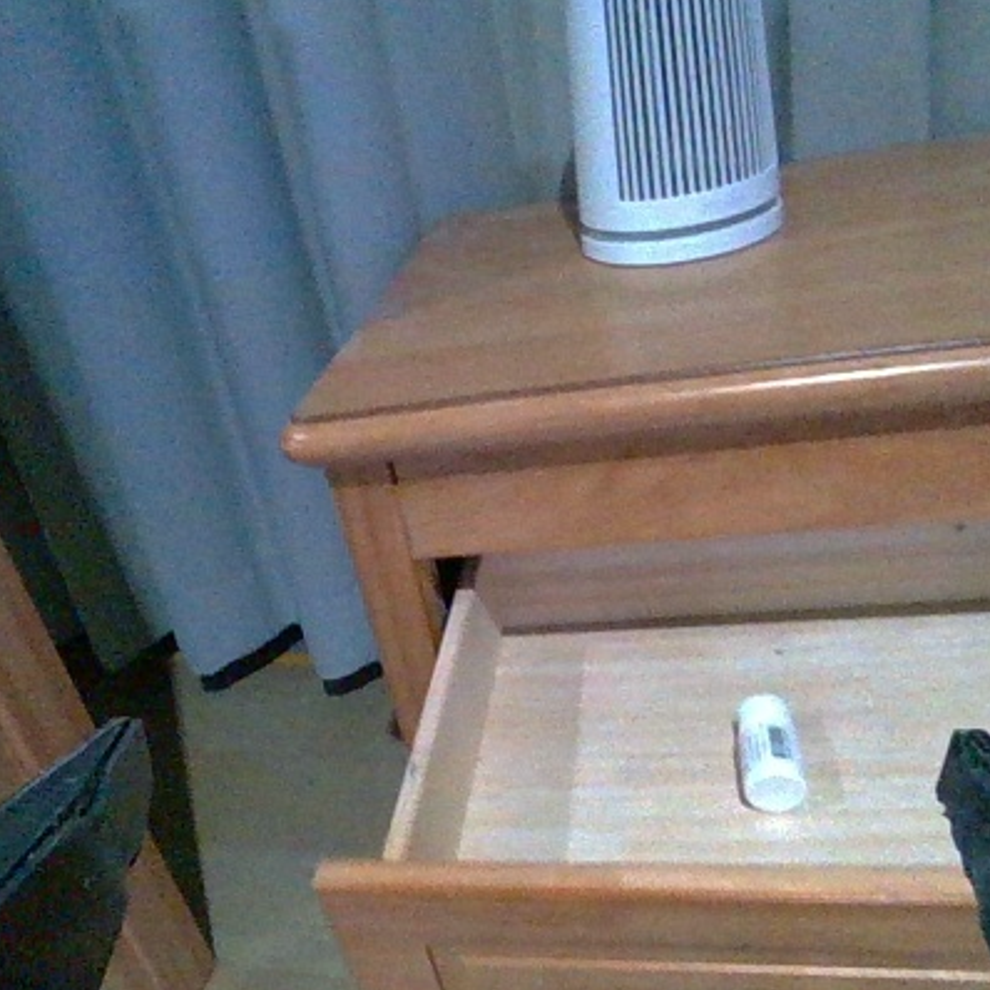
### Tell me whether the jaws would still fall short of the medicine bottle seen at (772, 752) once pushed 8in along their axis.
yes

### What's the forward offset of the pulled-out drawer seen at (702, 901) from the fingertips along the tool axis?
16.1cm

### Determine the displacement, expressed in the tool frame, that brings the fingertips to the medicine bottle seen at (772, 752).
right 15.3cm, down 26.7cm and forward 30.4cm

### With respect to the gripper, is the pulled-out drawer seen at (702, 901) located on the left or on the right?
right

